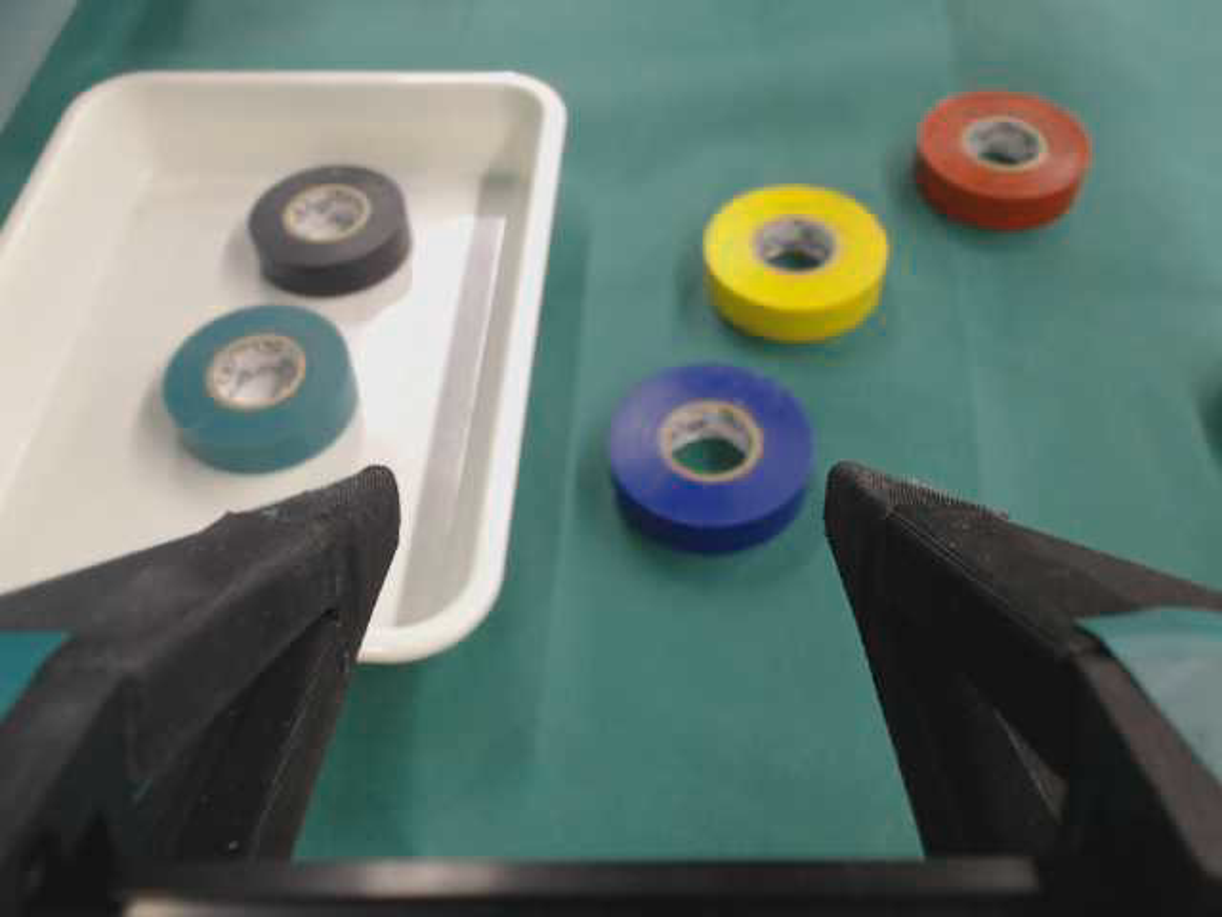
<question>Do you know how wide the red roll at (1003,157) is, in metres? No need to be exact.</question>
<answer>Side to side, the width of the red roll at (1003,157) is about 0.07 m.</answer>
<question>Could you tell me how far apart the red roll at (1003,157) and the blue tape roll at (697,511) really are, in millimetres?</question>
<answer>From the red roll at (1003,157) to the blue tape roll at (697,511) it is 244 mm.</answer>
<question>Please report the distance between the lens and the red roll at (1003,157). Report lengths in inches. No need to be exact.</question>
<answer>The camera is separated from the red roll at (1003,157) by 21 in.</answer>
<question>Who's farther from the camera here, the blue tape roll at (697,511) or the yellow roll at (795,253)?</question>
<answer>Ranking the blue tape roll at (697,511) and the yellow roll at (795,253) by depth, the farther comes out as the yellow roll.</answer>
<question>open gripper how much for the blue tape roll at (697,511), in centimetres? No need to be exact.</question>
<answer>The blue tape roll at (697,511) measures 7 cm across.</answer>
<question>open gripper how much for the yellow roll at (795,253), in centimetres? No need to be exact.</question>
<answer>The real-world width of the yellow roll at (795,253) is close to 7 cm.</answer>
